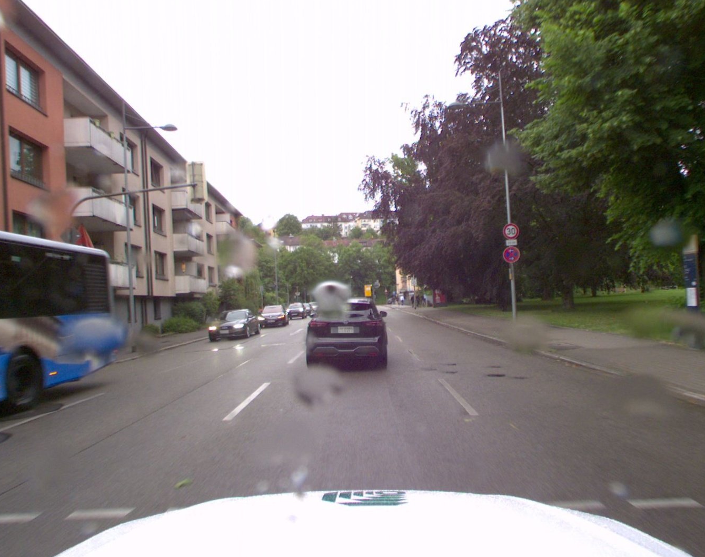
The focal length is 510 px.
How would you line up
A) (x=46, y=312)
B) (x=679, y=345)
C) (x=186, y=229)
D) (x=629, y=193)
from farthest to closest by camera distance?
1. (x=186, y=229)
2. (x=629, y=193)
3. (x=679, y=345)
4. (x=46, y=312)

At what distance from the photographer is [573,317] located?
890 inches

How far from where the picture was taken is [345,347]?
415 inches

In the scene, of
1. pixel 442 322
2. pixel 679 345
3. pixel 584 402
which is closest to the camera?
pixel 584 402

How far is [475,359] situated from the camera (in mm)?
12496

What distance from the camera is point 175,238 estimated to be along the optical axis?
33736mm

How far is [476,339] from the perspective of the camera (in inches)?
737

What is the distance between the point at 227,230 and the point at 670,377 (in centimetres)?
4227

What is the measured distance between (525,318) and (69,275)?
20142 mm

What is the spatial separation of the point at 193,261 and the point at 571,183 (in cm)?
2692

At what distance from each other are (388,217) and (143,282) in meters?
23.6

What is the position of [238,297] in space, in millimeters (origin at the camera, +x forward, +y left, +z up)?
(45196, 10169, -1751)

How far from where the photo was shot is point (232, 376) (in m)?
10.8

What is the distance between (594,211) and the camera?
90.6 ft

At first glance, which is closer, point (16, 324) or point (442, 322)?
point (16, 324)

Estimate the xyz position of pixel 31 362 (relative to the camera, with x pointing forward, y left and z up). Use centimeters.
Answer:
(849, 534, -139)

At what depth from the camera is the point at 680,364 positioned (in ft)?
31.9

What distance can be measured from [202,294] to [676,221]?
31660mm

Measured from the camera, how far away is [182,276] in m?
33.7

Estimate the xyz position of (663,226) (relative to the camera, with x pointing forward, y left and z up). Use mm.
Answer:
(14902, -9057, 1486)

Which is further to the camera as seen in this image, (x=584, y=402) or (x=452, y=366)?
(x=452, y=366)

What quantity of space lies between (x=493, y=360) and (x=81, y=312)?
911 centimetres
